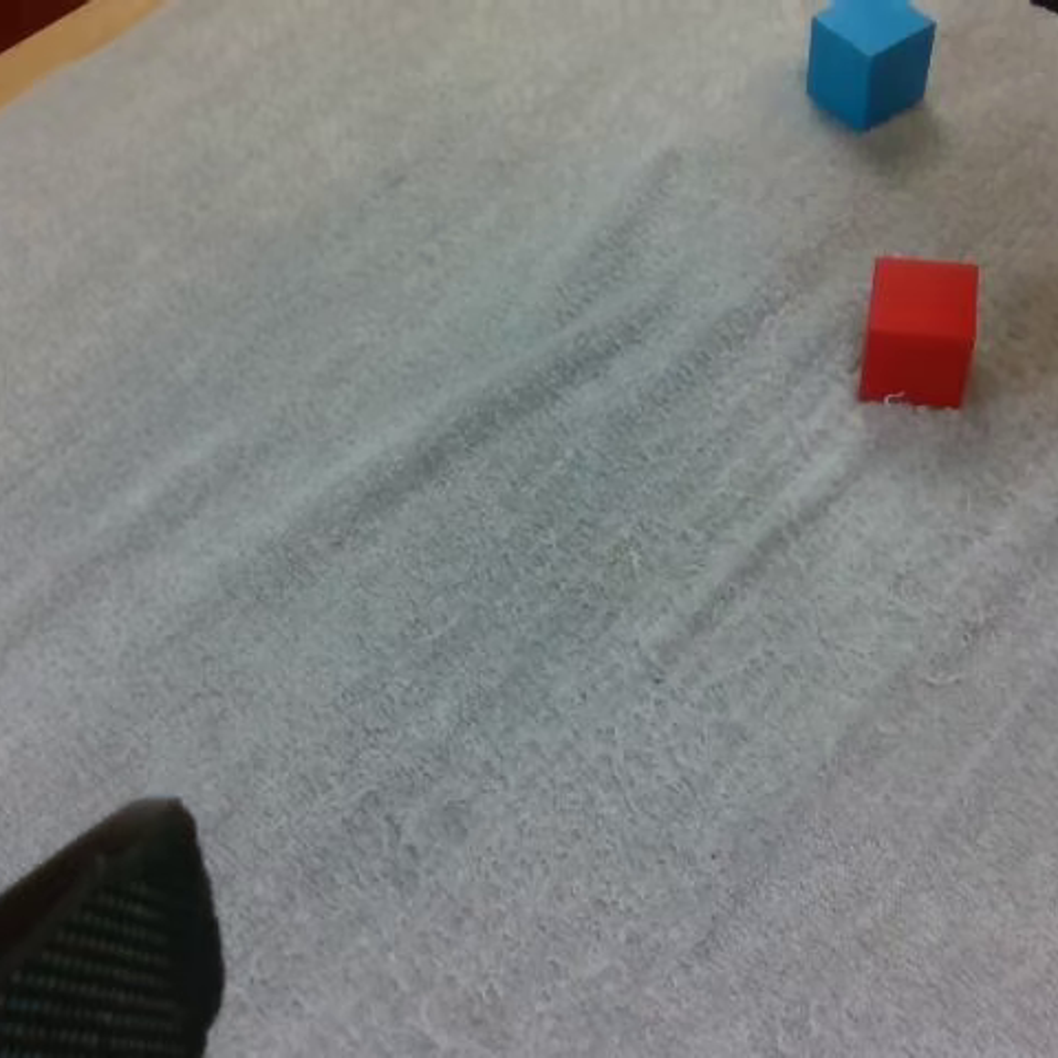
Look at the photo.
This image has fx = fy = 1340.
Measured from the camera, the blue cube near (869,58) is 58.9 cm away.
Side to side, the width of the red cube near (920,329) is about 4.0 cm.
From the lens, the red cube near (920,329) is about 49.3 cm away.
